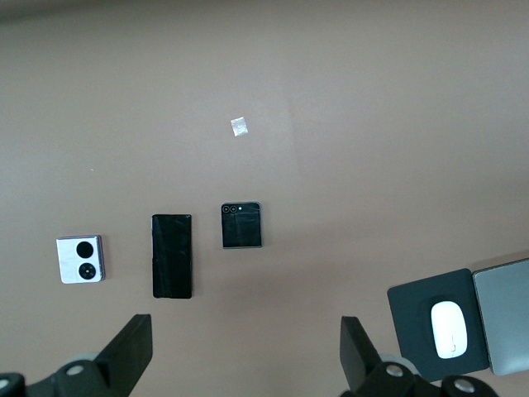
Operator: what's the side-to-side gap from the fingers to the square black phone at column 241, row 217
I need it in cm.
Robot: Estimate: 3.6 cm left.
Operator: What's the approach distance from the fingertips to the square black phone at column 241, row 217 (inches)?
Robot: That'd be 16.5 in.
